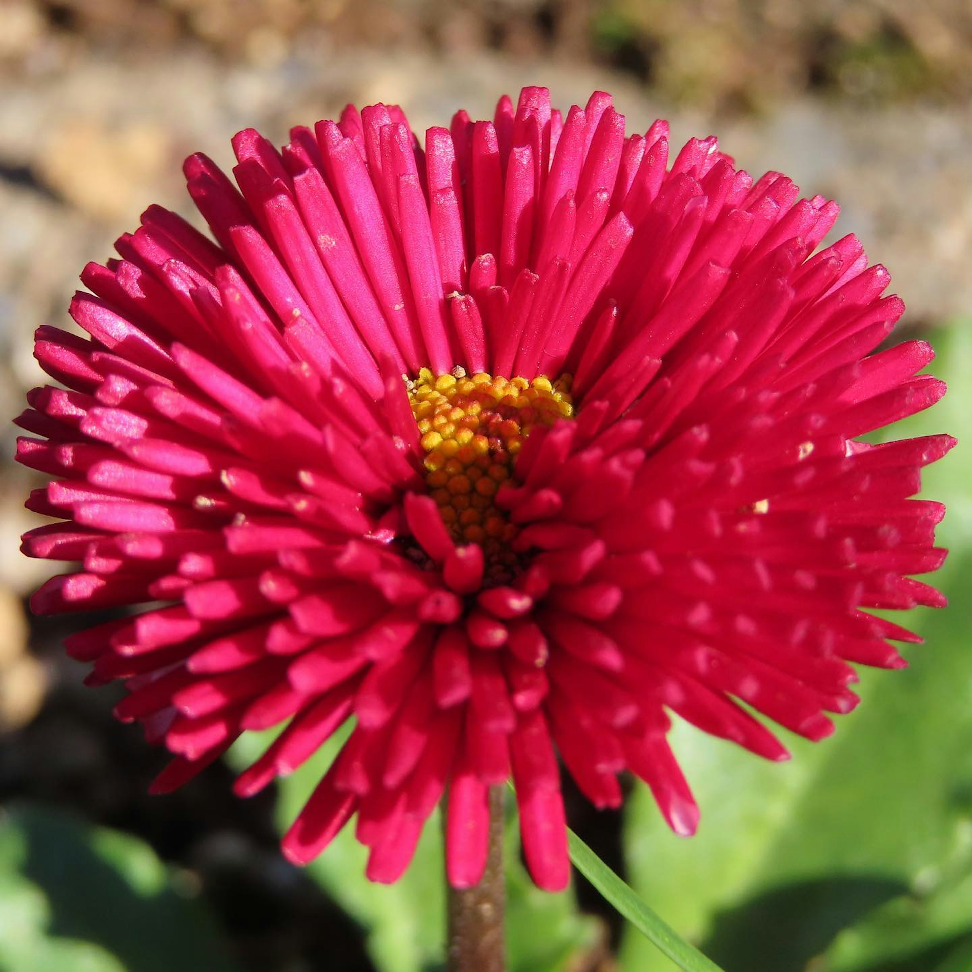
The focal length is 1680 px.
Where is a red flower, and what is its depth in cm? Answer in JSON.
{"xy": [432, 476], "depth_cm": 7.4}
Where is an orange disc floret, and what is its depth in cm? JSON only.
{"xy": [480, 447], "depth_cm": 7.4}
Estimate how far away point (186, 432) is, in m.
0.070
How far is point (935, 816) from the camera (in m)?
0.097
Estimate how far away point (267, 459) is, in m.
0.068
